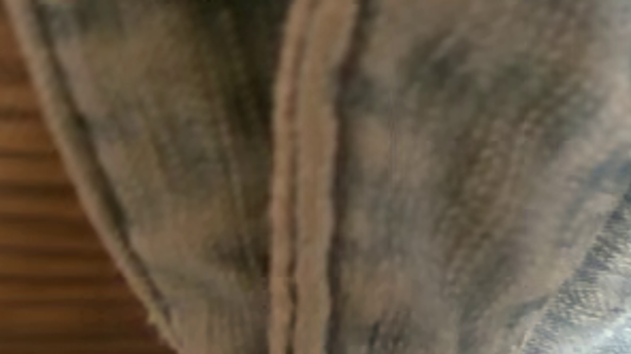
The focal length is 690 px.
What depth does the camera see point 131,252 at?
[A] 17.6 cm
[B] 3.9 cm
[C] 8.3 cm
C
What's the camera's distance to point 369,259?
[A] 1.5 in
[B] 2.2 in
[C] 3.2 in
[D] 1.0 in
C
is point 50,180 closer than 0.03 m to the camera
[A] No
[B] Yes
A
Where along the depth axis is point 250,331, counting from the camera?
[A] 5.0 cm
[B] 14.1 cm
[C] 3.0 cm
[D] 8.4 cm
D
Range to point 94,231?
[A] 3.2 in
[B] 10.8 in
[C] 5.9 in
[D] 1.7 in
A
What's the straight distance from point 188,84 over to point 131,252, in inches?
0.8 in
